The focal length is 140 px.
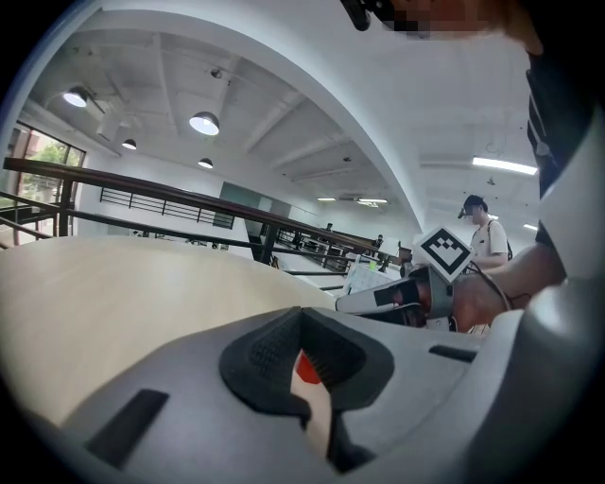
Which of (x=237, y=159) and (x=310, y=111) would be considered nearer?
(x=310, y=111)

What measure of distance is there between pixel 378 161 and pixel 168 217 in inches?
268.36

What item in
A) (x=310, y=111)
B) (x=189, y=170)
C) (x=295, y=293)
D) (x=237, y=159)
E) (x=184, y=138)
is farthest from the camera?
(x=237, y=159)

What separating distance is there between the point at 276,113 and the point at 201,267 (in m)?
4.090

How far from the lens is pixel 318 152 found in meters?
4.233

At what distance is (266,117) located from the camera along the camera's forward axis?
3.054 meters

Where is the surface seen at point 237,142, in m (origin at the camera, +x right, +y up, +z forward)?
(-2.380, 3.673, 4.462)

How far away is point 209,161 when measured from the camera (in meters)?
3.788

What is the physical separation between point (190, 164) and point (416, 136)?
23.091ft

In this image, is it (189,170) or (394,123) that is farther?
(189,170)

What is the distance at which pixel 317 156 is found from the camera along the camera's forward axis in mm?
4470

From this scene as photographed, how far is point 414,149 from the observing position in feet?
7.959

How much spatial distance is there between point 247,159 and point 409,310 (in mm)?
6891

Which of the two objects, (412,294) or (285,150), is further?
(285,150)

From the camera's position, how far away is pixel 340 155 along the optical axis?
4.001 m

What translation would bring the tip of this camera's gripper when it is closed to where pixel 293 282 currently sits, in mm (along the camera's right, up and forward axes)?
(-38, -106, 417)

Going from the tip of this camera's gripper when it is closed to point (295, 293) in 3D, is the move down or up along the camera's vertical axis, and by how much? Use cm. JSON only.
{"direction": "down", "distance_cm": 11.7}

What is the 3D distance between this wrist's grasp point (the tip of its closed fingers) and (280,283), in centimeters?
39.8

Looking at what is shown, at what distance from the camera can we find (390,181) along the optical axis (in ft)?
6.763

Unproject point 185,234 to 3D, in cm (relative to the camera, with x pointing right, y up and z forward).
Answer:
(-63.0, 2.9, 65.4)

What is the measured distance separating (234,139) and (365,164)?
4.632m

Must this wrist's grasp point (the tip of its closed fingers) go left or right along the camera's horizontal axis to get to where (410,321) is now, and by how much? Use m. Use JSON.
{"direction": "right", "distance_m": 0.142}

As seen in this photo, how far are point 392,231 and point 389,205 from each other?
1.091m

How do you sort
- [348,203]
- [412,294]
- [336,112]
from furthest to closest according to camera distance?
[348,203], [336,112], [412,294]

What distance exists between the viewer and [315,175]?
570.5cm

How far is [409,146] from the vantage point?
7.382 feet

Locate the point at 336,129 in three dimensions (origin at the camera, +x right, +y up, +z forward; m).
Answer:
(0.863, 2.762, 2.995)
